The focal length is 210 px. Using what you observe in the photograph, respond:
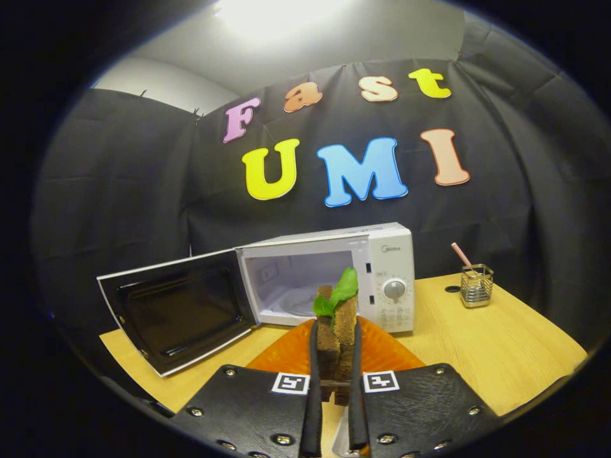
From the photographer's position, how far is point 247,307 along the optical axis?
18.71 inches

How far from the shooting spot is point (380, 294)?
342 mm

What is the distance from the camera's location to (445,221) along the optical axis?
62.8cm

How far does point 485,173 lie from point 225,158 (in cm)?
120.3

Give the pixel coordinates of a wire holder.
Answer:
(476, 286)

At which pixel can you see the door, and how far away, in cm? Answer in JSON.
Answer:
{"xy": [178, 308], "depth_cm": 31.7}

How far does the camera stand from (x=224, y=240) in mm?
996

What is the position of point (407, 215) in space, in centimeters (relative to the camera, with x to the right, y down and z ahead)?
(36.2, -6.0, 68.5)

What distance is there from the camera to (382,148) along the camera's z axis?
707 mm

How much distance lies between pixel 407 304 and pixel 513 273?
602 mm

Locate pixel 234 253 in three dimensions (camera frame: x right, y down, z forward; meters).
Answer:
(-0.166, 0.063, 0.462)

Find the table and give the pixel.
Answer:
(496, 343)

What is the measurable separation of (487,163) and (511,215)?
250mm

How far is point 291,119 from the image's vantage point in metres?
0.86

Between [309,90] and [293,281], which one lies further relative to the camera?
[309,90]

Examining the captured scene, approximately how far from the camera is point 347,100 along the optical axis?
0.76 metres

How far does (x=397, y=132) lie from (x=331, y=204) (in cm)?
43.1

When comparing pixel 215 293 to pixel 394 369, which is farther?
pixel 215 293

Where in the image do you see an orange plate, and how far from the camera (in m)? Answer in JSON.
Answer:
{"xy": [388, 352], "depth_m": 0.077}

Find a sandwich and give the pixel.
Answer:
[337,331]

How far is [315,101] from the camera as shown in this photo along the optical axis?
0.82 meters

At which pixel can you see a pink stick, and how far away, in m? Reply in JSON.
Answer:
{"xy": [461, 254], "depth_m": 0.423}
